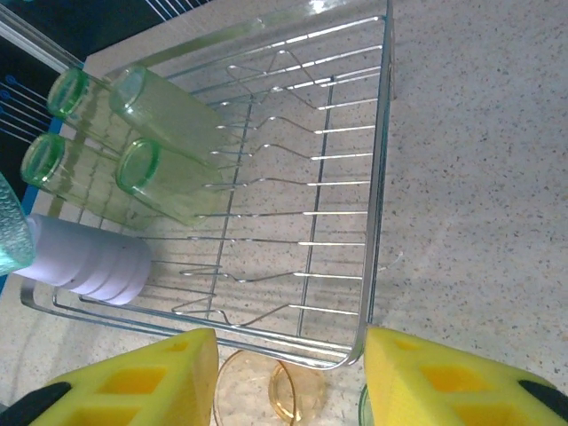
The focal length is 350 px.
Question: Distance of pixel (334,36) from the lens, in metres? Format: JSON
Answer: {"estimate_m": 0.439}

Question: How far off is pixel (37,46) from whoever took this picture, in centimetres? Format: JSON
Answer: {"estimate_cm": 75.3}

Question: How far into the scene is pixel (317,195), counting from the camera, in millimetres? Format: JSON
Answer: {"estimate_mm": 377}

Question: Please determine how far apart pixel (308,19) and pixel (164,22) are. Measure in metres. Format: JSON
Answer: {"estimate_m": 0.349}

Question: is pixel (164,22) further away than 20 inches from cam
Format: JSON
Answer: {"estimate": true}

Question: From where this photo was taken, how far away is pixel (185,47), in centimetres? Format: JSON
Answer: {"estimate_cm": 40.5}

